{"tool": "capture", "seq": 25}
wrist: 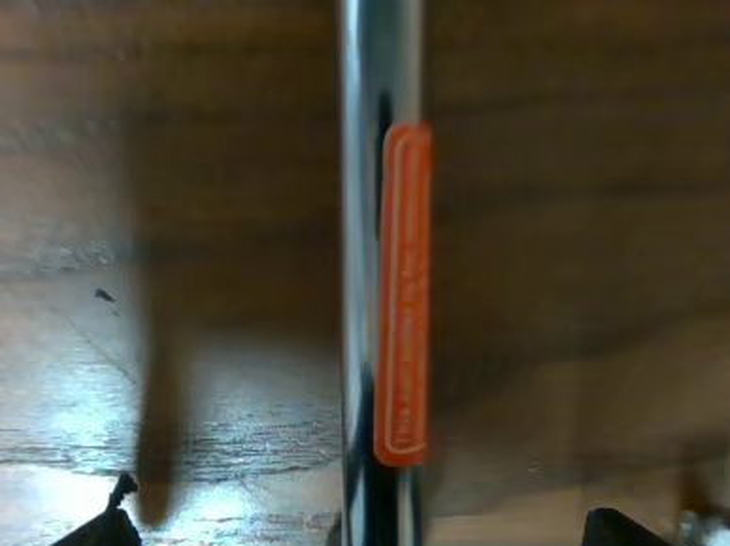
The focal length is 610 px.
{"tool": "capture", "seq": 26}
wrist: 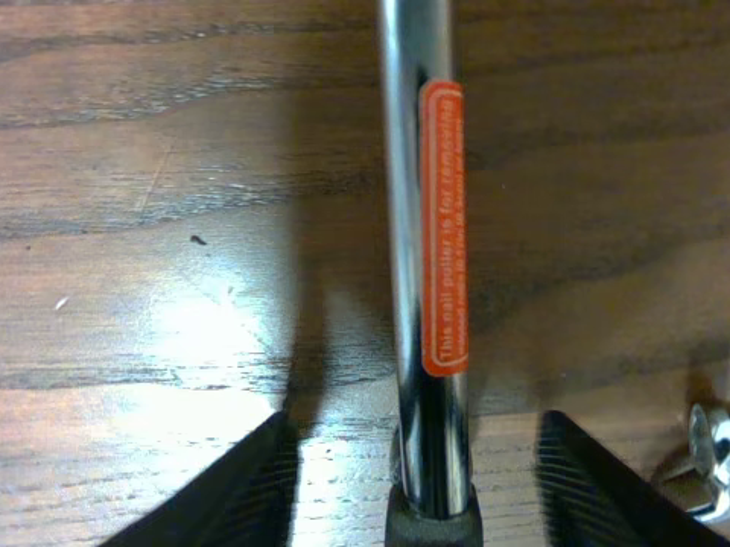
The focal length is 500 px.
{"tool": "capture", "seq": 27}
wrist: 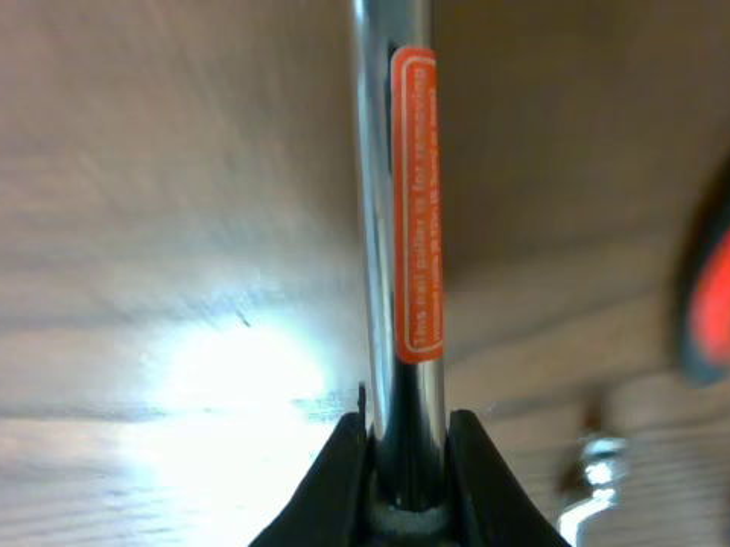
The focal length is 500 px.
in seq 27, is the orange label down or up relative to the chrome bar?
Up

